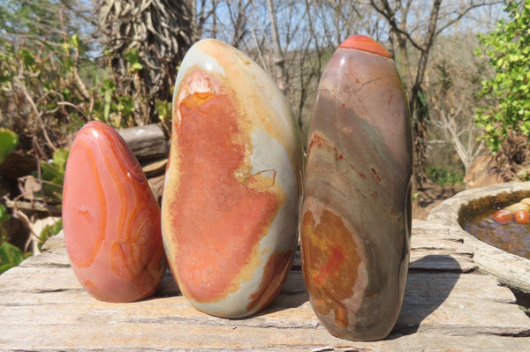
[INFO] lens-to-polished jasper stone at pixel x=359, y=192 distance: 31.4cm
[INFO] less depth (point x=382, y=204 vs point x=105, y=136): Point x=382, y=204
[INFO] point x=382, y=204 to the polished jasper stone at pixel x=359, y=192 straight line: 1.7cm
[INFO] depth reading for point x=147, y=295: 40.9cm
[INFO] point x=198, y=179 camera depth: 35.0cm
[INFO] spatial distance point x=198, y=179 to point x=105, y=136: 8.1cm
